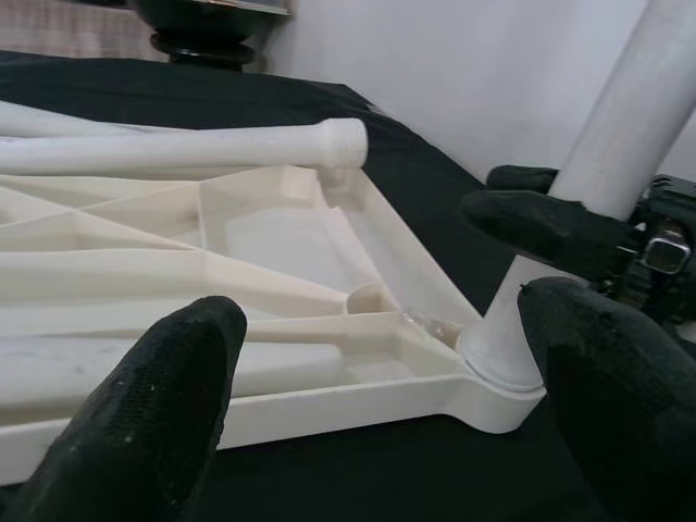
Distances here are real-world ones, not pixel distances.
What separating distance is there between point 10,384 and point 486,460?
0.215 metres

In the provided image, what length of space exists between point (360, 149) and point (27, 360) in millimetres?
317

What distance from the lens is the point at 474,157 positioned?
2.162ft

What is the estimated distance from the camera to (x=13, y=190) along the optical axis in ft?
0.956

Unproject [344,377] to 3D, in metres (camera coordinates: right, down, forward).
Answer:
(-0.005, 0.061, 0.235)

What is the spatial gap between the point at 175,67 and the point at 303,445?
752 millimetres

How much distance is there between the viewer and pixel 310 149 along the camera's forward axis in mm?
408

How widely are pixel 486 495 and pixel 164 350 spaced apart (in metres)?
0.194

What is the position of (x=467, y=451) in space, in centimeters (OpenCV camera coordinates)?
(5.8, 9.8, 22.9)

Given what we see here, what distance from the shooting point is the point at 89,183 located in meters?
0.318

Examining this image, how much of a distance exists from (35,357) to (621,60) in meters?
0.281

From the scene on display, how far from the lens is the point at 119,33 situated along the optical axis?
1173 mm

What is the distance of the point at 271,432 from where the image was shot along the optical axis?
201 millimetres

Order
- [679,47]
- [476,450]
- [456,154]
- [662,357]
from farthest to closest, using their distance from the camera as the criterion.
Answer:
[456,154]
[476,450]
[679,47]
[662,357]

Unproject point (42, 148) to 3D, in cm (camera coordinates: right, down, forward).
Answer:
(-22.5, -8.3, 31.7)

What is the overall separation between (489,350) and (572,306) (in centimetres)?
16.1

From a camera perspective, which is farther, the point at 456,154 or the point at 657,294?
the point at 456,154

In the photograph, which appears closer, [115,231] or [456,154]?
[115,231]

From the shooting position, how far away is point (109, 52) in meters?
1.193

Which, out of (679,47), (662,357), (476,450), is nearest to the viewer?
(662,357)

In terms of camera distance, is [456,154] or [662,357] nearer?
[662,357]

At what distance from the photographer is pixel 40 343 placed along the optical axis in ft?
0.600

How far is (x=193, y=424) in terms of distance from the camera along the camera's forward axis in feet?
0.227
